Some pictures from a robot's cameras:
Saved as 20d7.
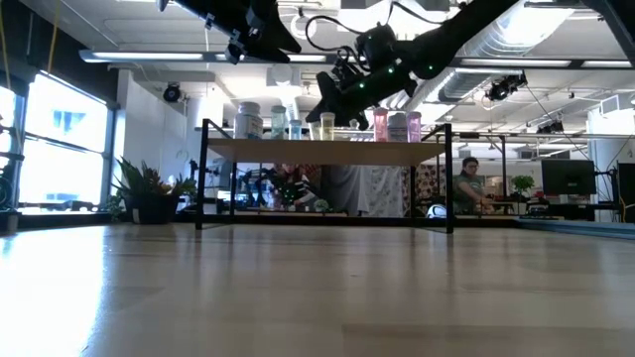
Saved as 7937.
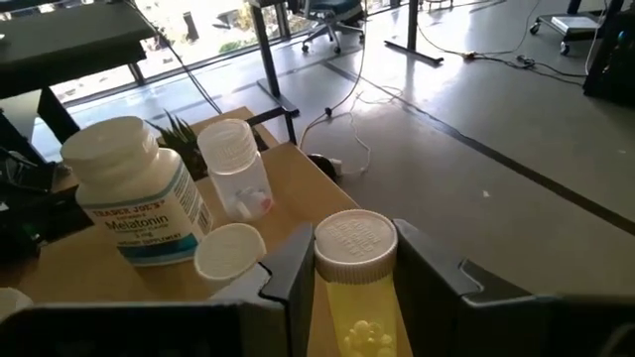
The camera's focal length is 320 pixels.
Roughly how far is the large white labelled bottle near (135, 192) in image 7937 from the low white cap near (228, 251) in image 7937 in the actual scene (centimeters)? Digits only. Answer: 7.2
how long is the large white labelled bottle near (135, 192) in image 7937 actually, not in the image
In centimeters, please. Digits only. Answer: 8.8
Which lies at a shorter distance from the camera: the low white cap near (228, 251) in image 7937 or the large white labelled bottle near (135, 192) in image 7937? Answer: low white cap
